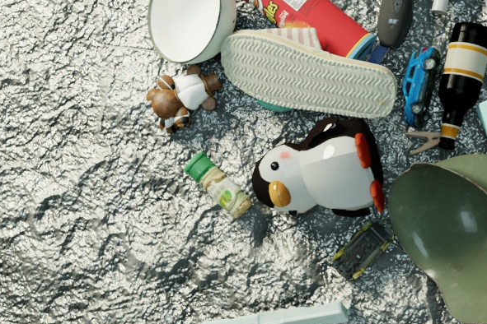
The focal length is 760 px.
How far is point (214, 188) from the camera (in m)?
1.115
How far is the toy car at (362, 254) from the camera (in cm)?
110.6
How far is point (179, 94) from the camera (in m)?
1.112
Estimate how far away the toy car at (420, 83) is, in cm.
110.4
